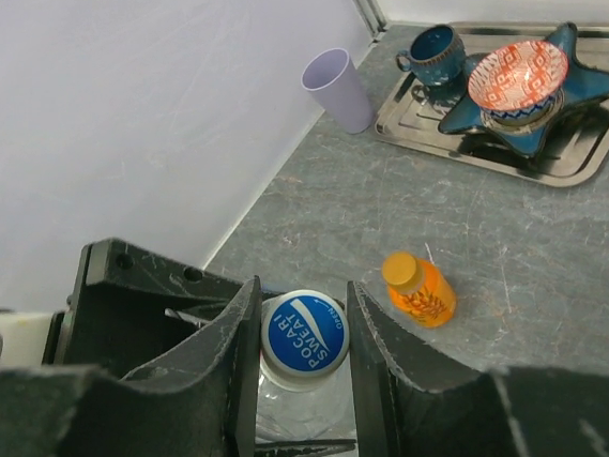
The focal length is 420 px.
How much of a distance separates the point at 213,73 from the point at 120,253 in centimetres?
61.2

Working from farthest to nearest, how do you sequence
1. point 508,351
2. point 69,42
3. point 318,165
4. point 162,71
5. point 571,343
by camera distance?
point 318,165 > point 162,71 > point 69,42 > point 508,351 > point 571,343

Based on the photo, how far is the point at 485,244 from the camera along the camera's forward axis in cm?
51.8

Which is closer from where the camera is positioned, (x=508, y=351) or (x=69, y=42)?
(x=508, y=351)

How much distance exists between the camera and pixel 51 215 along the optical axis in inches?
25.73

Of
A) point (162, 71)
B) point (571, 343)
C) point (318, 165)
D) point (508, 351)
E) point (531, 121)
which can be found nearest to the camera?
point (571, 343)

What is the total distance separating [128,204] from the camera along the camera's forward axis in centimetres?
72.3

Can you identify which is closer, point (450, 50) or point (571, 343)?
point (571, 343)

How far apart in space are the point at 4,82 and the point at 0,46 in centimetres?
4.4

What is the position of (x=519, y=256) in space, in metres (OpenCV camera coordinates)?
(0.256, 0.033, 0.489)

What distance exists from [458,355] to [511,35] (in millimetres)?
510

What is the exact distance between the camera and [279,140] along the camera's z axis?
2.838ft

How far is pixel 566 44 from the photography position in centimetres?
53.7

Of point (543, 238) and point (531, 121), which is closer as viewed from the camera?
point (543, 238)

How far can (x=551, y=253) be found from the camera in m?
0.471

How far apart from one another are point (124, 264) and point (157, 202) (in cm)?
59.6

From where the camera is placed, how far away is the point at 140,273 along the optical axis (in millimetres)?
190

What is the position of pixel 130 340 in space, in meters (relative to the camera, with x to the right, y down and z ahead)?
(-0.080, 0.052, 0.192)

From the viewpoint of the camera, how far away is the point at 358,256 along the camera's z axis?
614 millimetres

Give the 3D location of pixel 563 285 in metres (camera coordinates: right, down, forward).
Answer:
(0.284, 0.062, 0.449)

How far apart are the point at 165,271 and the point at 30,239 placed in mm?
573

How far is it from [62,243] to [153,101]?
27.4 cm

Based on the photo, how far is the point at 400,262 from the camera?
1.433ft
